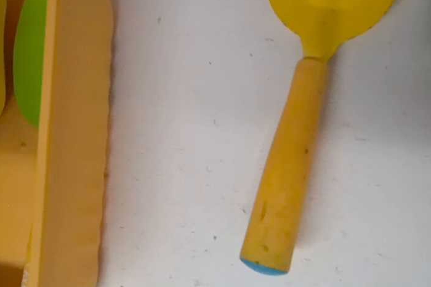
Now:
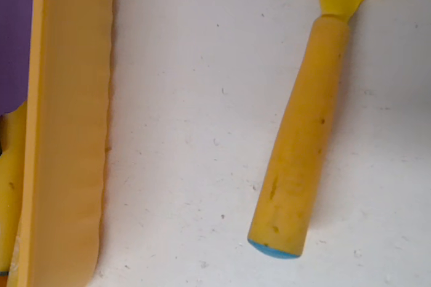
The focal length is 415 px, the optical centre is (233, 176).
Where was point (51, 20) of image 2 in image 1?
[60, 59]
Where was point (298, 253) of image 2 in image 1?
[285, 270]
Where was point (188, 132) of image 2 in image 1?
[182, 160]
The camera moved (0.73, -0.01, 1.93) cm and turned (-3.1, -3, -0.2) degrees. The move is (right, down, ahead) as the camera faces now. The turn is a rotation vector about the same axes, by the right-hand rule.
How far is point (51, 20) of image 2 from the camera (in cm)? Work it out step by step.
Match in image 1: (60, 59)
Lens distortion: small, but non-square pixels can throw off triangulation
Depth by eye ≈ 18.8 cm
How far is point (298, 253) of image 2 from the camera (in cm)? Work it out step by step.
Match in image 1: (285, 270)
Lens distortion: small, but non-square pixels can throw off triangulation
Depth by eye ≈ 17.8 cm
